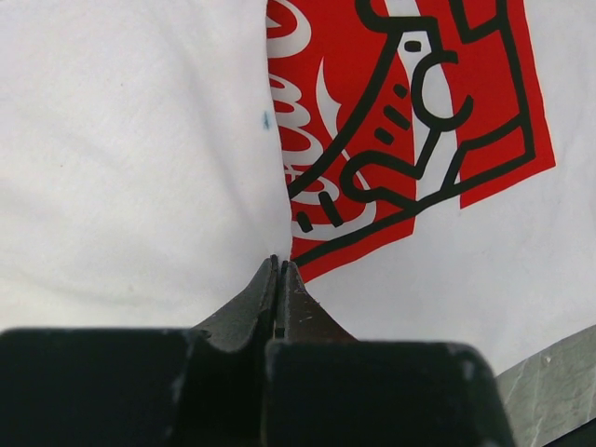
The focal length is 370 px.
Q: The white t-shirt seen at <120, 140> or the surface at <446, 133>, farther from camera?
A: I'd go with the surface at <446, 133>.
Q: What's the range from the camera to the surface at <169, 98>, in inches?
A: That's 6.9 in.
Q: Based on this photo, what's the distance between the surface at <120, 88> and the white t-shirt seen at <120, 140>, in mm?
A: Somewhere around 24 mm.
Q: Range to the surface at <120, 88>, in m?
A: Its depth is about 0.172 m.
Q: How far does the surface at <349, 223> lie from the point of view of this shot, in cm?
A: It's 20.9 cm away.
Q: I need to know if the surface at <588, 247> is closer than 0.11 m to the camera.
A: no
